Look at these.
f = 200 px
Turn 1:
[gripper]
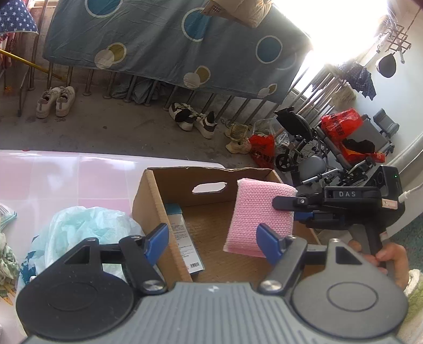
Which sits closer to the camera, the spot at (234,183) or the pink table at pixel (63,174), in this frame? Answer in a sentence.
When the spot at (234,183) and the pink table at pixel (63,174) are compared by distance to the camera, the closer is the pink table at pixel (63,174).
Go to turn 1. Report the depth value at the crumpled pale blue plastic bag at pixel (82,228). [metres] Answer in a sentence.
From the lens, the crumpled pale blue plastic bag at pixel (82,228) is about 0.185m away.
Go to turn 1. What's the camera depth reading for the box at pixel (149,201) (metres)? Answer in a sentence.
The scene depth at the box at pixel (149,201) is 0.256m.
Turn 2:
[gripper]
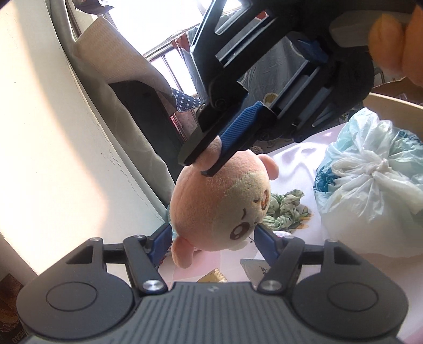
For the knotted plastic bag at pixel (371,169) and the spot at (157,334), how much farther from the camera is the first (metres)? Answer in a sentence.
Measured from the camera, the knotted plastic bag at pixel (371,169) sits behind the spot at (157,334) by 0.143m.
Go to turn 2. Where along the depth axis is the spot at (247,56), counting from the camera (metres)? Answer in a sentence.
Relative to the camera, the spot at (247,56) sits at a depth of 0.085m.
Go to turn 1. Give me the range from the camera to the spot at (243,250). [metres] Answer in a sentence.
The range from the camera to the spot at (243,250) is 0.262m.
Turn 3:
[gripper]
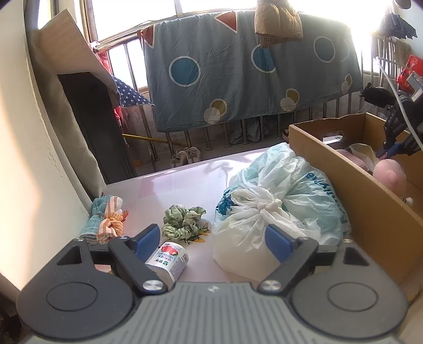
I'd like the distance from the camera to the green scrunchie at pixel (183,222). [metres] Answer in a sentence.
The z-distance from the camera to the green scrunchie at pixel (183,222) is 0.375m.
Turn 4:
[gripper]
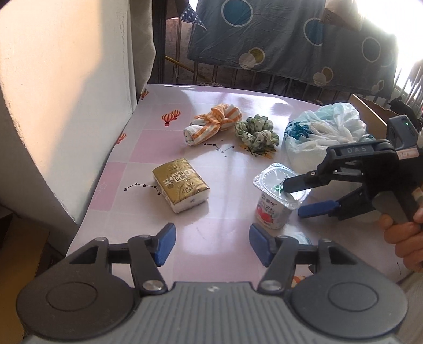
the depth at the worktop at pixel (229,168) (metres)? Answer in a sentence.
The range from the camera to the worktop at pixel (229,168) is 0.339m.
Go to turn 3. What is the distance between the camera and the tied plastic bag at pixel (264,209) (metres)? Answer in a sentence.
The tied plastic bag at pixel (264,209) lies at roughly 0.268m from the camera.
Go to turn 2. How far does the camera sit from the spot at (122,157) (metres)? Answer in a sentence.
In camera coordinates, the spot at (122,157) has a depth of 0.423m.
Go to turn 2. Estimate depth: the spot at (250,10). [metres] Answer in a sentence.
The z-distance from the camera to the spot at (250,10) is 0.074m.
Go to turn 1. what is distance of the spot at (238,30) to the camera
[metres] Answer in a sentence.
From where the picture was taken, the spot at (238,30) is about 1.051m away.
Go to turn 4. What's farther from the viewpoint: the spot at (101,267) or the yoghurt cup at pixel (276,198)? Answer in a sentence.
Given the spot at (101,267) and the yoghurt cup at pixel (276,198), the farther one from the lens is the yoghurt cup at pixel (276,198).
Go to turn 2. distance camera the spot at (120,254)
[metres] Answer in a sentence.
Looking through the camera, the spot at (120,254) is about 0.084m away.
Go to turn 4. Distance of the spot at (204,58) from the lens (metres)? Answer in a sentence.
From where the picture was taken, the spot at (204,58) is about 1.310m away.
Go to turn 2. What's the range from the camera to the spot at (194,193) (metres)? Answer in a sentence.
Seen from the camera, the spot at (194,193) lies at a depth of 0.132m.
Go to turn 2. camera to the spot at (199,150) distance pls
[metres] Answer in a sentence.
From the lens, the spot at (199,150) is about 0.119m away.
